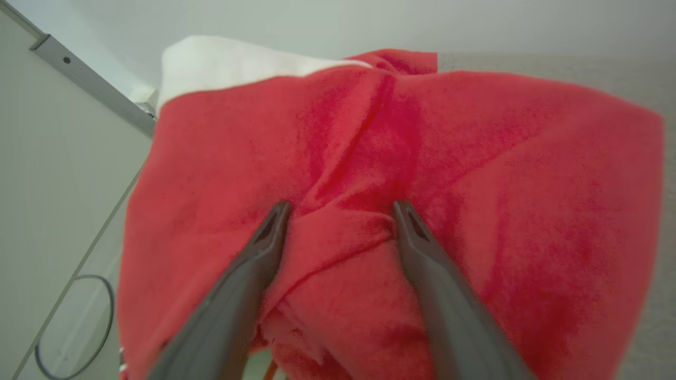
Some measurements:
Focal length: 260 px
Depth reading at the surface at (591,20) (mm)? 260 millimeters.
Tell me: the surface at (387,27) or the surface at (100,13), which is nearer the camera? The surface at (387,27).
Is the surface at (324,33) or the surface at (151,59) the nearer one? The surface at (324,33).
